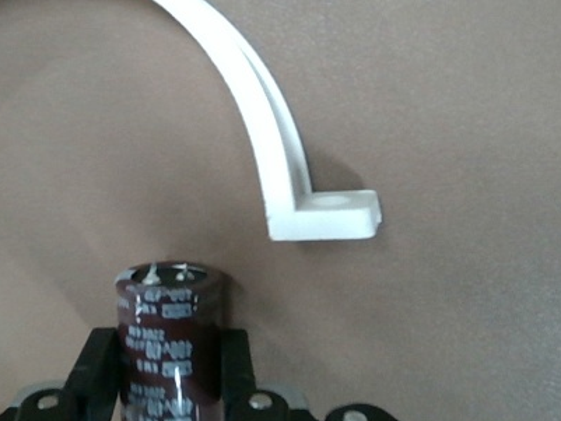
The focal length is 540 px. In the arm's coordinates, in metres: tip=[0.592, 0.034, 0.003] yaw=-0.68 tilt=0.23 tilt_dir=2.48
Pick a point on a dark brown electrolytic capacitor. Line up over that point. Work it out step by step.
Dark brown electrolytic capacitor: pixel (168, 353)
Where the gripper would land: (167, 378)
Error right in the image ≈ 0.006 m
Error up in the image ≈ 0.015 m
Image right, in the arm's axes = (cos(yaw), sin(yaw)) = (cos(-0.68), sin(-0.68)) = (0.778, -0.629)
Image up, in the arm's axes = (-sin(yaw), cos(yaw)) = (0.629, 0.778)
Move = error right × image right + error up × image up = 0.006 × (0.778, -0.629) + 0.015 × (0.629, 0.778) = (0.014, 0.008) m
Goal = tip + move = (0.592, 0.034) + (0.014, 0.008) = (0.606, 0.042) m
Distance to move = √(0.014² + 0.008²) = 0.016 m
Lined up to begin with (within 0.02 m)? 0.016 < 0.02, so yes
